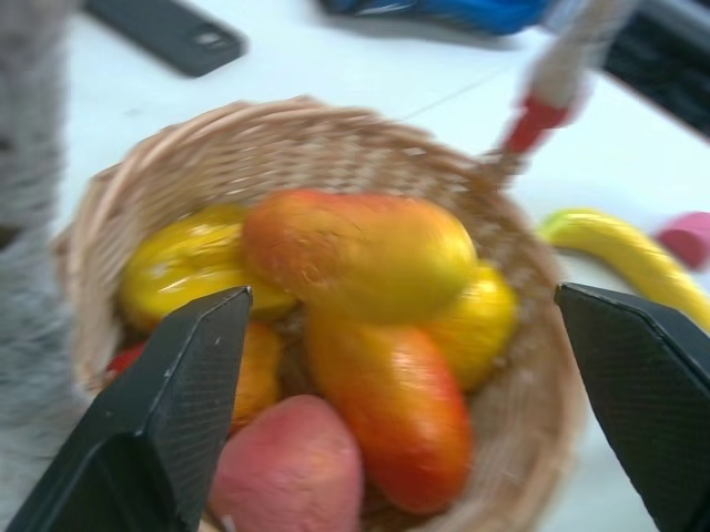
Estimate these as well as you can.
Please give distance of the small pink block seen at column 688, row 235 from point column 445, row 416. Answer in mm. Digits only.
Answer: 320
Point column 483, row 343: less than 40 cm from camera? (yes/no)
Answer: yes
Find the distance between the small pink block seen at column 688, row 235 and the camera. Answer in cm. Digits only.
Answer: 36.3
